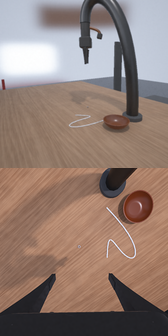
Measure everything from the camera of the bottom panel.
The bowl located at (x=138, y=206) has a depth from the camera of 35cm.
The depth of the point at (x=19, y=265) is 40cm.
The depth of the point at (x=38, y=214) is 35cm.
